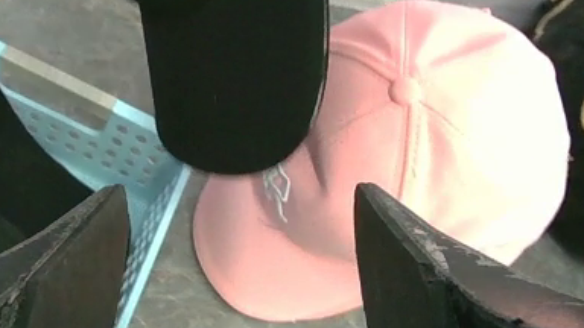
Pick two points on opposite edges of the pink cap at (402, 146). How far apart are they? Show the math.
True span ~ 26.9 cm
Edge pixels: (196, 208), (561, 100)
Span in pixels = sqrt((561 - 196)**2 + (208 - 100)**2) = 381 px
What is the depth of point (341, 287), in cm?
40.8
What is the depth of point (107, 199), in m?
0.129
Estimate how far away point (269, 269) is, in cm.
41.1
